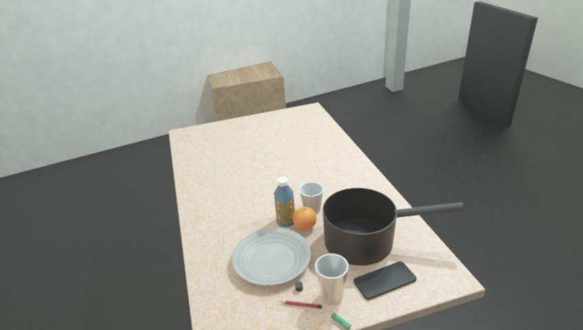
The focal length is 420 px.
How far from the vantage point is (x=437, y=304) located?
39.37 inches

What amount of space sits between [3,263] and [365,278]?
2011 mm

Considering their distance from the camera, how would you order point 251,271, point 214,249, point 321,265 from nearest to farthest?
point 321,265 < point 251,271 < point 214,249

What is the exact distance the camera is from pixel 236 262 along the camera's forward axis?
1.123m

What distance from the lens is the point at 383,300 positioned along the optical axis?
1.017m

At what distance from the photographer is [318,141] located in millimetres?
1683

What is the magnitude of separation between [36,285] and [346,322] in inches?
68.22

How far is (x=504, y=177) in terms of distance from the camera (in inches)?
98.93

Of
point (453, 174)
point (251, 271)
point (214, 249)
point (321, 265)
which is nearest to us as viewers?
point (321, 265)

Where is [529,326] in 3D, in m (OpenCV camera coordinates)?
(0.954, 0.645, 1.672)

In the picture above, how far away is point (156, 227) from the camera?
2.324m

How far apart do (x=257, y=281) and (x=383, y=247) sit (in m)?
0.340

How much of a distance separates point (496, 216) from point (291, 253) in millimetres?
1527

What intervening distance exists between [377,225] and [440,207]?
21.0 centimetres

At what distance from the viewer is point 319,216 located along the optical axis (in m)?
1.297

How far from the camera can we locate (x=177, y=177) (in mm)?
1527

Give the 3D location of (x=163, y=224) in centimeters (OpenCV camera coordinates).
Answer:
(-71.5, 33.3, 234.0)

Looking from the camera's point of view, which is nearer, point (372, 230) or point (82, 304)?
point (372, 230)

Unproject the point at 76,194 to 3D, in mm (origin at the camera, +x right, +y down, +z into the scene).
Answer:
(-1356, 189, 2634)

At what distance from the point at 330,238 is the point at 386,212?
19.4 cm

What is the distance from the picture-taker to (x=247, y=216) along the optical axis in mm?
1315

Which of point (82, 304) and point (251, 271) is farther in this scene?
point (82, 304)
